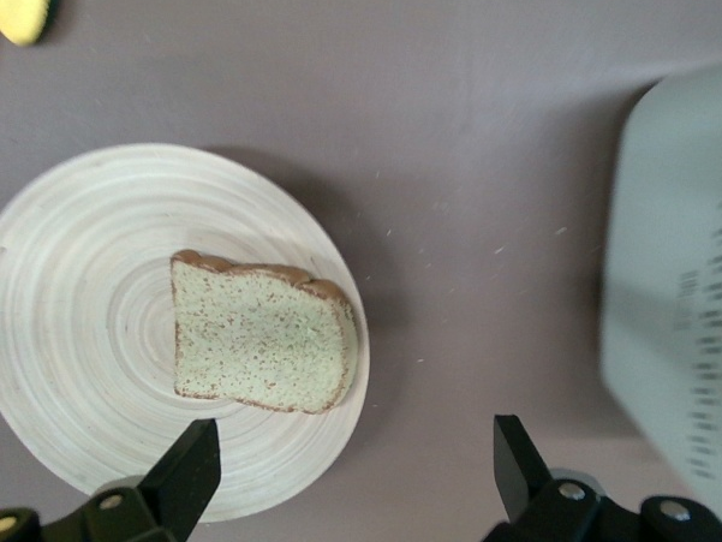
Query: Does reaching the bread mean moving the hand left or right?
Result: left
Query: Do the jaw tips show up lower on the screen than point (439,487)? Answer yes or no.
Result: no
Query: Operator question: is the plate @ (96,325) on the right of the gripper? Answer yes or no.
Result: no
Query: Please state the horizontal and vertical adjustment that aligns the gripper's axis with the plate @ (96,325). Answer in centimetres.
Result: 22.6 cm left, 2.2 cm down
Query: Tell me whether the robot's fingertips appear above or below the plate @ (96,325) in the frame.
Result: below
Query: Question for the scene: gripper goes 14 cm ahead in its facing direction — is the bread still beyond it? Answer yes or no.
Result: yes
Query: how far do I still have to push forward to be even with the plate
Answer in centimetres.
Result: 21.5 cm
